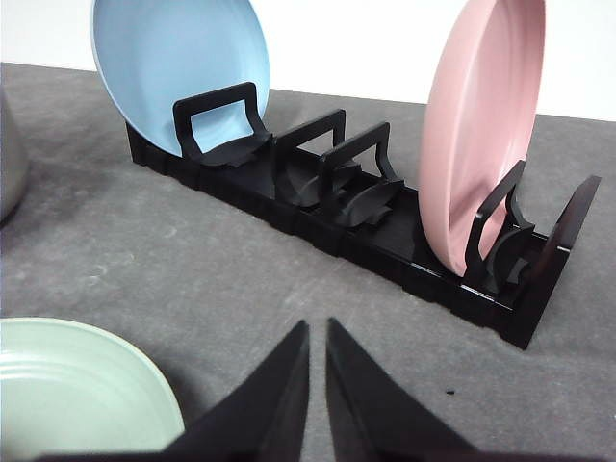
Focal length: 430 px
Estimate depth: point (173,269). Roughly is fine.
32 centimeters
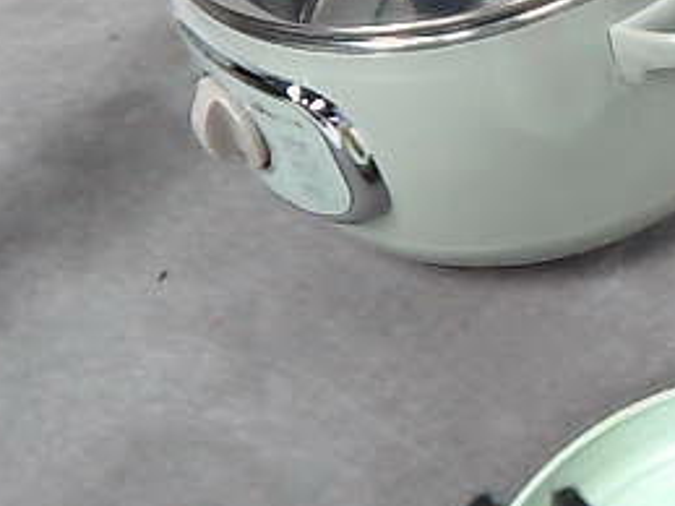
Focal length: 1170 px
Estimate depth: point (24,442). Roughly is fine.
50 centimeters
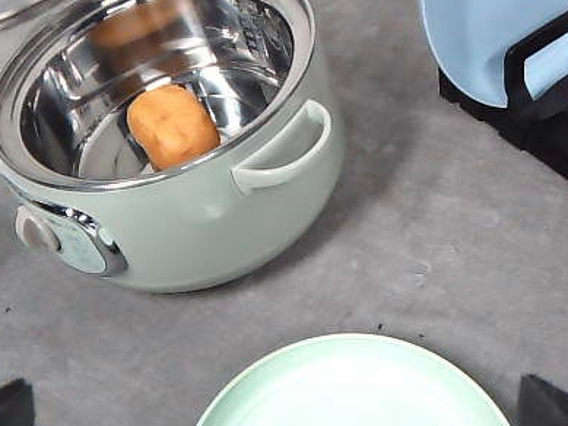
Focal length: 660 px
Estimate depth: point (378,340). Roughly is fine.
41 centimeters
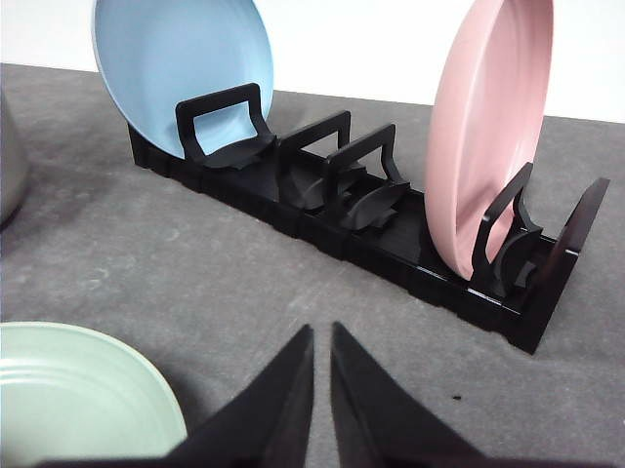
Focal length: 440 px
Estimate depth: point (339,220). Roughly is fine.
34 centimeters
